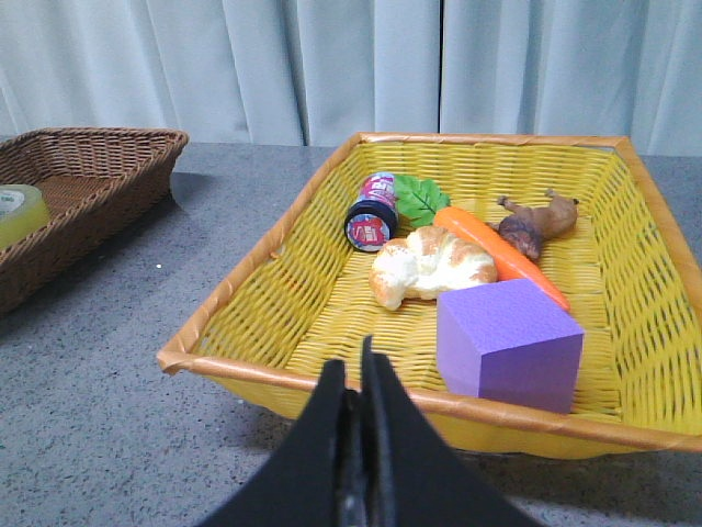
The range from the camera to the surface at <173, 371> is 288 millimeters.
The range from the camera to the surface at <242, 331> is 351 millimeters.
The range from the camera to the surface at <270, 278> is 400 millimeters.
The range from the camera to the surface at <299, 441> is 81 millimeters.
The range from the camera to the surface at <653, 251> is 379 millimeters.
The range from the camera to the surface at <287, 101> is 764 millimeters.
